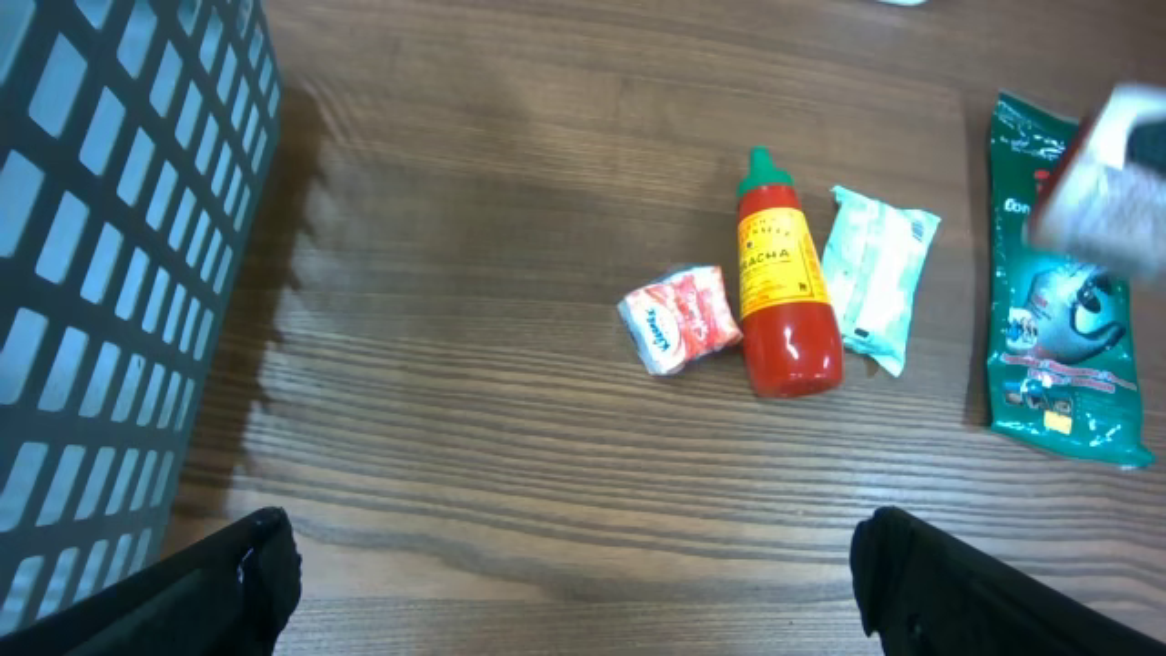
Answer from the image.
I'm wondering whether the bottle at pixel (787, 312) is less wide than 9 cm.
(A) Yes
(B) No
Answer: A
The bottle at pixel (787, 312) or the green pack at pixel (1063, 372): which one is nearer the camera?
(A) the green pack
(B) the bottle
Answer: B
Give me the depth of the package at pixel (880, 235).
(A) 140 cm
(B) 62 cm
(C) 94 cm
(D) 42 cm
Answer: D
